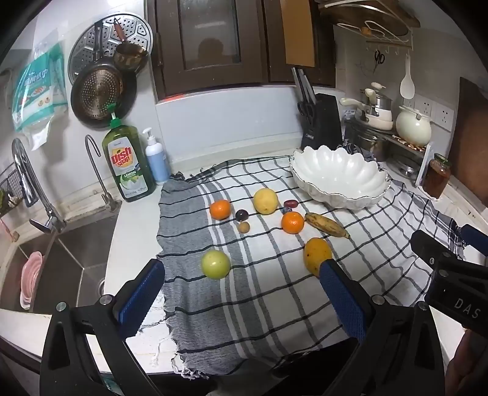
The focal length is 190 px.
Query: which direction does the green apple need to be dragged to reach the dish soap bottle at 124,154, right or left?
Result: left
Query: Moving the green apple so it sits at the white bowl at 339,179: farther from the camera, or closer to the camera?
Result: farther
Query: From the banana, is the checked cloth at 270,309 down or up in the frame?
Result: down
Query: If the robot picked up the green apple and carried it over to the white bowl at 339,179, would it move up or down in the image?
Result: up
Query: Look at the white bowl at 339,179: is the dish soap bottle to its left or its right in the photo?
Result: left
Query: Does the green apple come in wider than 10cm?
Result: No.
